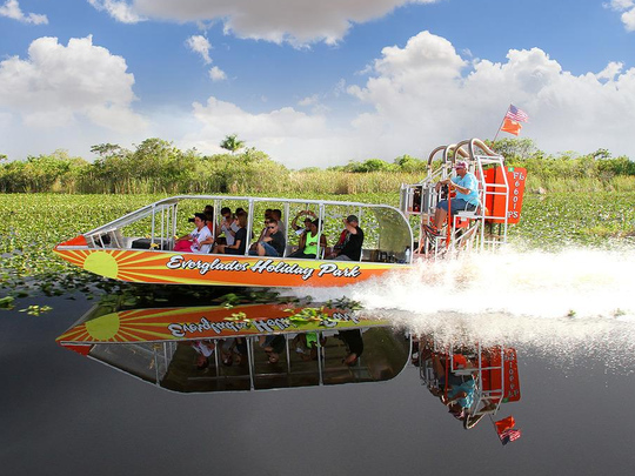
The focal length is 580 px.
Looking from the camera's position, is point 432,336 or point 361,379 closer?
point 361,379

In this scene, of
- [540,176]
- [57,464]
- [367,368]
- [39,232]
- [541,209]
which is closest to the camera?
[57,464]

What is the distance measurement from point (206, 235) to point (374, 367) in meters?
4.83

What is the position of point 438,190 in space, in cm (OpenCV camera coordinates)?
(246, -97, 1196)

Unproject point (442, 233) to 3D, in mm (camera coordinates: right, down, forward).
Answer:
(2456, -97, 11517)

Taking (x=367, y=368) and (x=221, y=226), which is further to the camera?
(x=221, y=226)

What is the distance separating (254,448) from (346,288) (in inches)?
226

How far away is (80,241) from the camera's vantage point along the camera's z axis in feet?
33.7

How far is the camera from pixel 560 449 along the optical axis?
561cm

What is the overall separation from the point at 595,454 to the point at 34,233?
19221 mm

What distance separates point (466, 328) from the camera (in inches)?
362

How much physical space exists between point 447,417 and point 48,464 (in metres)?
3.93

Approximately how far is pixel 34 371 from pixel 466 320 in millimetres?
6548

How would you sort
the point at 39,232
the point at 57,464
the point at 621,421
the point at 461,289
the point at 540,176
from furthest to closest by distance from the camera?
the point at 540,176 > the point at 39,232 > the point at 461,289 > the point at 621,421 > the point at 57,464

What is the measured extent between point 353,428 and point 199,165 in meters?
49.3

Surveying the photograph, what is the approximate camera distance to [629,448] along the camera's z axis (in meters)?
5.69

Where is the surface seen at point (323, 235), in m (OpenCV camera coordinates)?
(0.12, -0.05, 11.80)

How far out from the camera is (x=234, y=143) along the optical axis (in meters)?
73.7

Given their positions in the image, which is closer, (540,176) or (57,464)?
(57,464)

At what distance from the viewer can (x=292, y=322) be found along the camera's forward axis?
936cm

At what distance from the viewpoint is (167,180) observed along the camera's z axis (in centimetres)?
4993

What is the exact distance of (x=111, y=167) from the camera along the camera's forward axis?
172 feet

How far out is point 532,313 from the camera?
1020 cm
